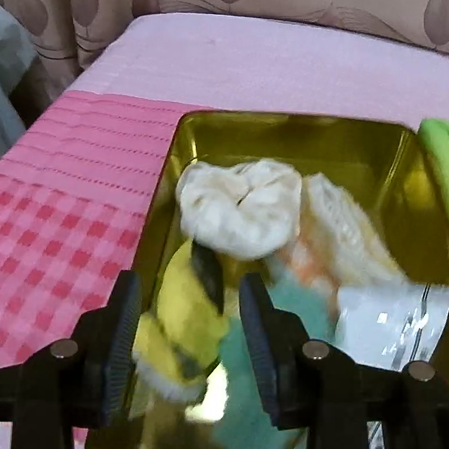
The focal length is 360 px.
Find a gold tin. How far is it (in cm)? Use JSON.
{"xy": [289, 123], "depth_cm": 25.0}
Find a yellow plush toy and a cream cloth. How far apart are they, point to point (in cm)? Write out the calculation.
Yellow plush toy: pixel (189, 307), depth ~ 16.1 cm
Cream cloth: pixel (242, 208), depth ~ 18.4 cm
Gap in the image plane ~ 5.3 cm
Depth gap = 18.4 - 16.1 = 2.3 cm
Straight-line distance = sqrt(gap in the image plane**2 + depth gap**2) = sqrt(5.3**2 + 2.3**2) = 5.8 cm
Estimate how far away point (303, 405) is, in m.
0.065
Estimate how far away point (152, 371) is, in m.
0.145
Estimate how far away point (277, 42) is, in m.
0.409
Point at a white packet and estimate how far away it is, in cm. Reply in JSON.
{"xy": [394, 325], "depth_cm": 13.3}
